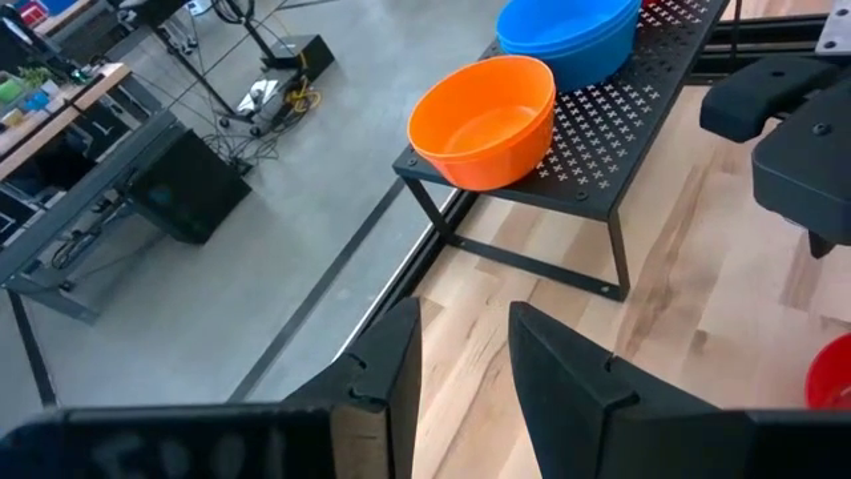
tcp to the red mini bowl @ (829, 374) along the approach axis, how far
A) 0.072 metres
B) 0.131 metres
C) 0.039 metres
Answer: B)
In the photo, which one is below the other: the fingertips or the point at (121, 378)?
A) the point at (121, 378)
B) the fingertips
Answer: A)
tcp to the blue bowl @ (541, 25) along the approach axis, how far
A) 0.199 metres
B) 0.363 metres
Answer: B)
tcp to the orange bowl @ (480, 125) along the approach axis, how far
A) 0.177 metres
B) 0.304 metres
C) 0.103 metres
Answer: B)
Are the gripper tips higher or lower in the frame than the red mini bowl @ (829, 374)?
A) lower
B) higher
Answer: B)
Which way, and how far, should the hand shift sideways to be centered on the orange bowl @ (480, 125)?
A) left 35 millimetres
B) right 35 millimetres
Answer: B)
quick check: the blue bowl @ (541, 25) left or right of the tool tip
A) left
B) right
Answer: B)
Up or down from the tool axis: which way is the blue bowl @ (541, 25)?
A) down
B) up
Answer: B)
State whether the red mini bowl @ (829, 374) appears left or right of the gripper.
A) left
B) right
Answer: B)
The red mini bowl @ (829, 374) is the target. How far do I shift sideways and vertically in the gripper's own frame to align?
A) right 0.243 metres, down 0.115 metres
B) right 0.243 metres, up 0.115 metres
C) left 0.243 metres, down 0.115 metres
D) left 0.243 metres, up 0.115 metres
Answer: A)
